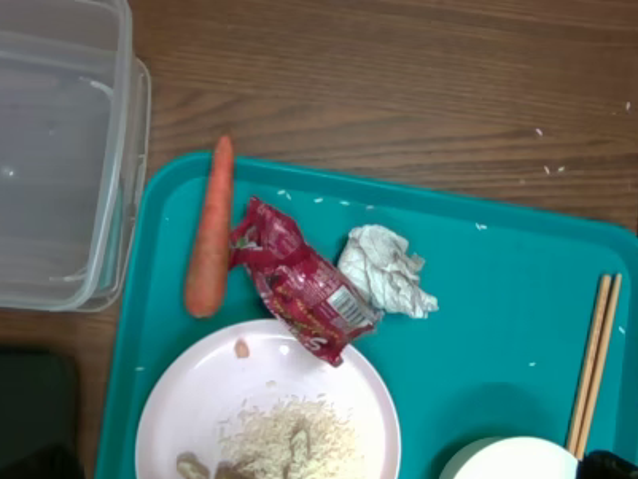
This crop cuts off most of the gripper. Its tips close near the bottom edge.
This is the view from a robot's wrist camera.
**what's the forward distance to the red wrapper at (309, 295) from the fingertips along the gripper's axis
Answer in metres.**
0.263 metres

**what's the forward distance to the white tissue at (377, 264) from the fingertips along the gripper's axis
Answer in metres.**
0.263 metres

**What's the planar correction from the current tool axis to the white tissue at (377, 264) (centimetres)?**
right 3.4 centimetres, down 7.4 centimetres

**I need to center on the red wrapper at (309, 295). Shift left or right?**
left

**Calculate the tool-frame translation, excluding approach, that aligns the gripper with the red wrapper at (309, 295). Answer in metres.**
left 0.015 metres, down 0.097 metres

